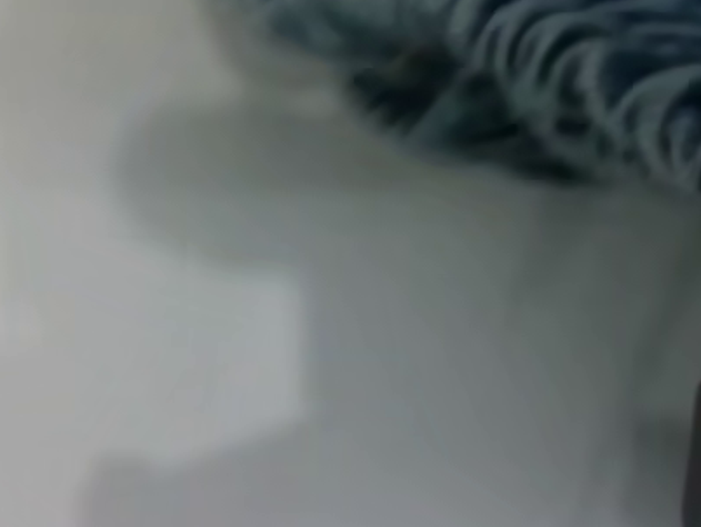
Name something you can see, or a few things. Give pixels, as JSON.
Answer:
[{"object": "bunched waistband", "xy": [635, 88]}]

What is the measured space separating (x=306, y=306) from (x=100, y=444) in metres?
0.045

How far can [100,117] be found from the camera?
203 mm

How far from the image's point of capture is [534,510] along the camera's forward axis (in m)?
0.207

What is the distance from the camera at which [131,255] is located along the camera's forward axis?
20.4 cm

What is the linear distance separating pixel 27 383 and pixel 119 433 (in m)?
0.019

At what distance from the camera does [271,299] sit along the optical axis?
0.205 m

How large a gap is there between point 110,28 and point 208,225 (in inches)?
1.62

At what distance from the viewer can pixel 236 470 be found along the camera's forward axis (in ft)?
0.673

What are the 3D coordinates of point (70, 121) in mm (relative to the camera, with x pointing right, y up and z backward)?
(-52, 27, -203)

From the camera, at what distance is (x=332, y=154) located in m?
0.204

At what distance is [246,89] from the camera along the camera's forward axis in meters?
0.204

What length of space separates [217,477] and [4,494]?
0.125ft

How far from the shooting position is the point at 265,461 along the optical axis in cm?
20.5

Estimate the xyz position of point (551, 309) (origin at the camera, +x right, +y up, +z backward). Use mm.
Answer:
(39, -9, -205)
